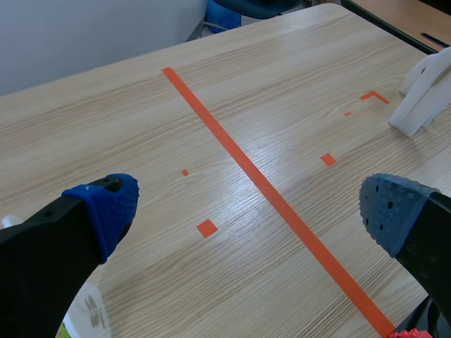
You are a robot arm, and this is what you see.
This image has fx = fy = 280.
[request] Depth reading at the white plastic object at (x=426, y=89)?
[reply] 44.3 centimeters
